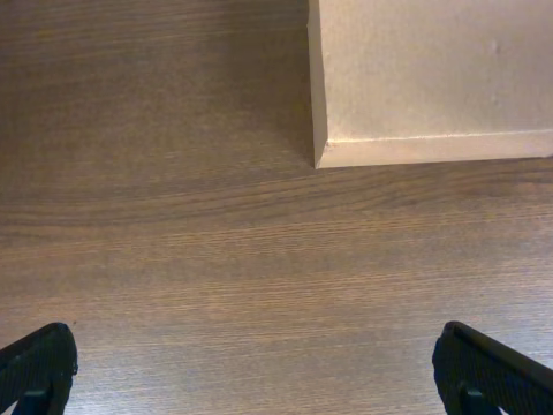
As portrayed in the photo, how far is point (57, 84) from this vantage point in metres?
0.343

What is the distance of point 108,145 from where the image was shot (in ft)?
1.100

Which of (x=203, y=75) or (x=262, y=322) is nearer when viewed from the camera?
(x=262, y=322)

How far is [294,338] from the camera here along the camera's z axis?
1.028ft

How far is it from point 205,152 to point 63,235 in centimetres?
14.8

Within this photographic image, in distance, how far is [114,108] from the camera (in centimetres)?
33.9

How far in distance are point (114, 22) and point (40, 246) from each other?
22.0 cm

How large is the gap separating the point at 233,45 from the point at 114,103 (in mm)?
122

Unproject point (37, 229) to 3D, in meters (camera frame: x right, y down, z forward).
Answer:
(-0.217, 0.020, 0.329)

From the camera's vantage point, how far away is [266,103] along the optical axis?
335mm

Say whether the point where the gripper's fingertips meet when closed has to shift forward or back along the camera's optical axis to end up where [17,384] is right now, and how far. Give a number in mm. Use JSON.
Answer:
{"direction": "back", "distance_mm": 24}

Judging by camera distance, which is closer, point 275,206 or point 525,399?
point 525,399

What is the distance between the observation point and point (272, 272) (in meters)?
0.319

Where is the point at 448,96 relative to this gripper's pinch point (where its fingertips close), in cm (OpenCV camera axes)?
(10.6, -10.0, 13.0)

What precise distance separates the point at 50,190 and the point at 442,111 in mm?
327

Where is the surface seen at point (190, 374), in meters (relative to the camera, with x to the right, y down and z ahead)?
(-0.073, 0.141, 0.313)

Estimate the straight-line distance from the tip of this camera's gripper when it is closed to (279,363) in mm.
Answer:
238

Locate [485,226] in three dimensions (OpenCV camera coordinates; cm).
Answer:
(17.4, 1.6, 31.7)

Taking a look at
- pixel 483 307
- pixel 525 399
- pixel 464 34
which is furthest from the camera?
pixel 483 307

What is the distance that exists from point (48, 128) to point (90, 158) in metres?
0.051

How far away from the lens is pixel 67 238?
12.90 inches

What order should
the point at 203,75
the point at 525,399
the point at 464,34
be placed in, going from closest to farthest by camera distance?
the point at 525,399 → the point at 464,34 → the point at 203,75

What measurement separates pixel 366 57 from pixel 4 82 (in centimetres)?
33.8

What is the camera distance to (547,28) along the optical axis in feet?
0.744

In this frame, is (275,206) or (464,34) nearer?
(464,34)

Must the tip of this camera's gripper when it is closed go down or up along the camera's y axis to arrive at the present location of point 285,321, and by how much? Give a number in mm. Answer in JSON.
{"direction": "down", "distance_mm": 62}

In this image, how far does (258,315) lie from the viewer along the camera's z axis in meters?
0.316
